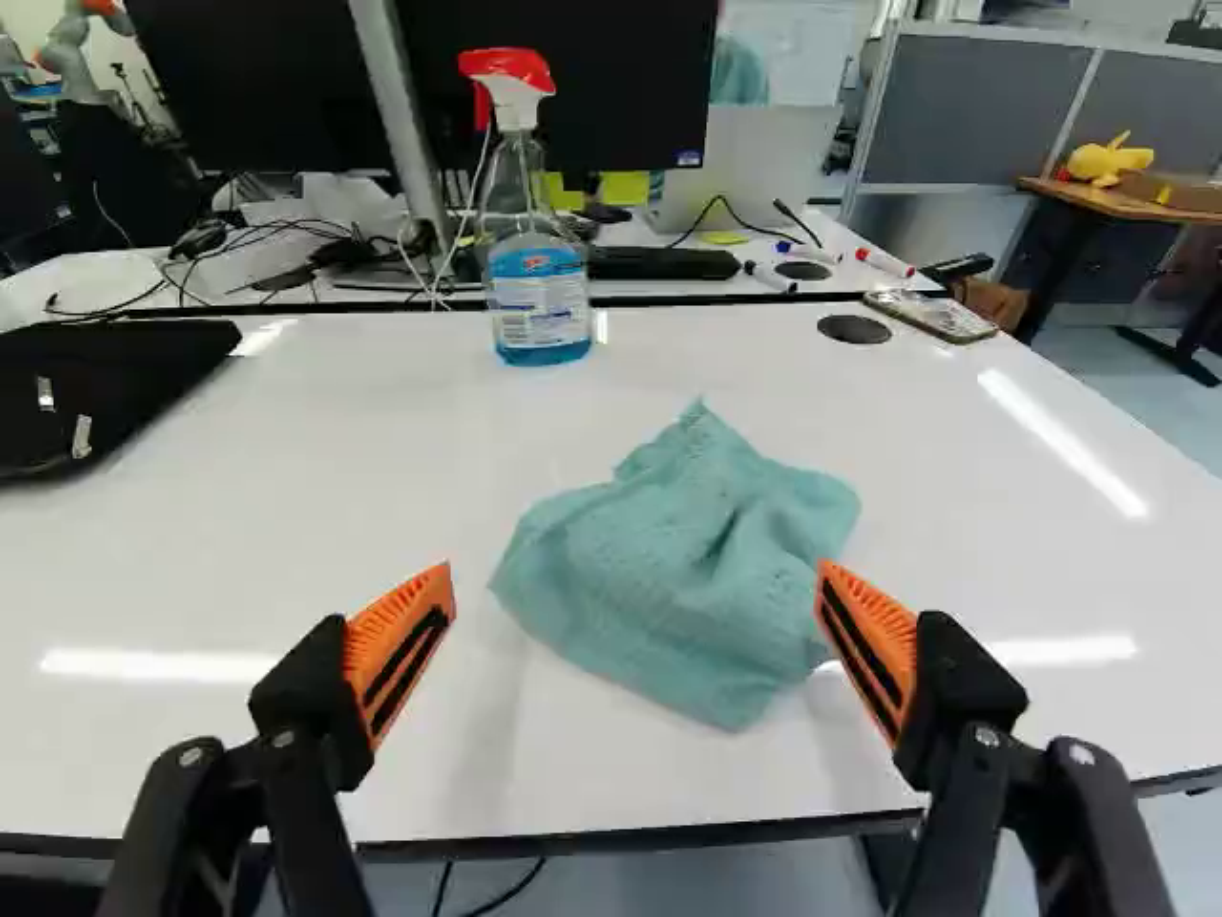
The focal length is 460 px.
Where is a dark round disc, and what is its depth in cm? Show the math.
Position in the image: (854, 331)
Endpoints: (817, 325), (893, 334)
Span in the image = √((893 - 817)² + (334 - 325)²) = 77 px
True span ≈ 9.2 cm
Depth = focal length · true span / span in the image = 460 · 9.2 / 77 = 55.0 cm
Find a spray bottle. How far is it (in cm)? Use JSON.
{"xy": [537, 247], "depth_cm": 44.1}
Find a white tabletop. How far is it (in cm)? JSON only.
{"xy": [247, 518], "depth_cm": 32.1}
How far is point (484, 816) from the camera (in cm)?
19.0
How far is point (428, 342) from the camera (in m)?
0.553
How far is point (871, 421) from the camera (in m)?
0.426
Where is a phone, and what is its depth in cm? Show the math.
Position in the image: (930, 312)
Endpoints: (880, 290), (989, 337)
Span in the image = √((989 - 880)² + (337 - 290)²) = 119 px
True span ≈ 16.0 cm
Depth = focal length · true span / span in the image = 460 · 16.0 / 119 = 61.8 cm
